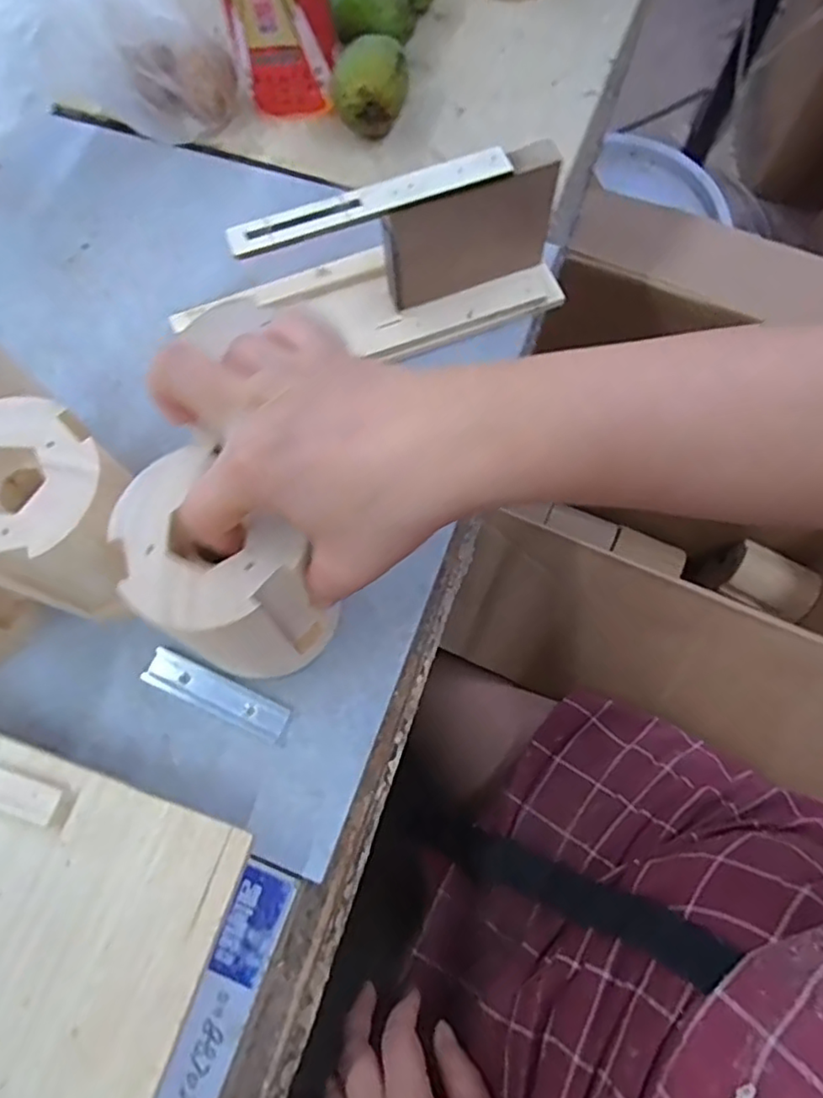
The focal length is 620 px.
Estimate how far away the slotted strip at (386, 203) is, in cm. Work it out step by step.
Opposite edges: (227, 246), (509, 157)
Real span ≈ 15.1 cm
Span in pixels = √((509 - 227)² + (246 - 157)²) = 296 px
Distance from the camera = focal length × real span / span in pixels = 620 × 15.1 / 296 = 31.6 cm
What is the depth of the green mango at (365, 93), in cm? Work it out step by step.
Opposite edges: (369, 34), (369, 140)
Real span ≈ 7.2 cm
Span in pixels = 140 - 34 = 106 px
Distance from the camera = focal length × real span / span in pixels = 620 × 7.2 / 106 = 42.1 cm
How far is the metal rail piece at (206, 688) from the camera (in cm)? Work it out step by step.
Opposite edges: (149, 662), (286, 728)
Real span ≈ 7.9 cm
Span in pixels = √((286 - 149)² + (728 - 662)²) = 152 px
Distance from the camera = focal length × real span / span in pixels = 620 × 7.9 / 152 = 32.2 cm
